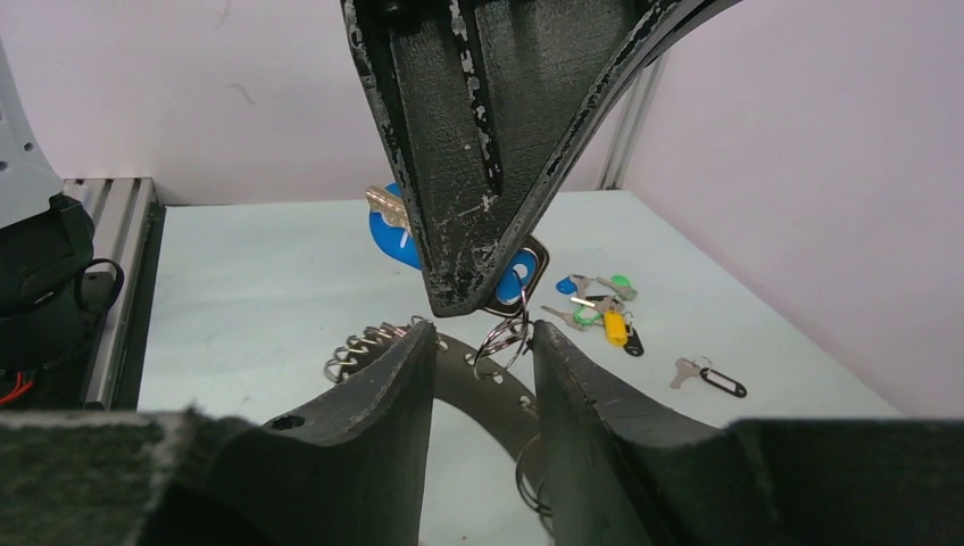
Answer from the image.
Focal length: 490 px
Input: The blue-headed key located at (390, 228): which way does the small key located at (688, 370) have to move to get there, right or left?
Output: left
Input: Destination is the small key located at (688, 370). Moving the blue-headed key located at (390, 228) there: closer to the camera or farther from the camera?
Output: farther
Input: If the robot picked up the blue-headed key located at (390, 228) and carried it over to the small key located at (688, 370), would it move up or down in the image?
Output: down
